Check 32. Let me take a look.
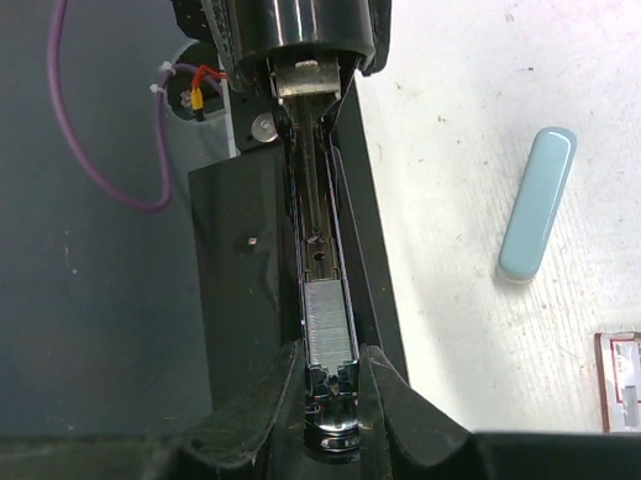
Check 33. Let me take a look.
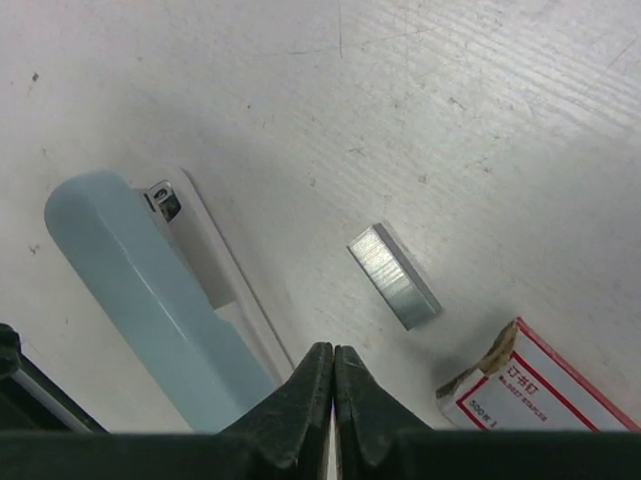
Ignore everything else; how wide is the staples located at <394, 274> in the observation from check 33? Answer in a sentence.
It's about 14 mm across.

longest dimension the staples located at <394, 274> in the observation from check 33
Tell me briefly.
Roughly 37 mm at its longest.

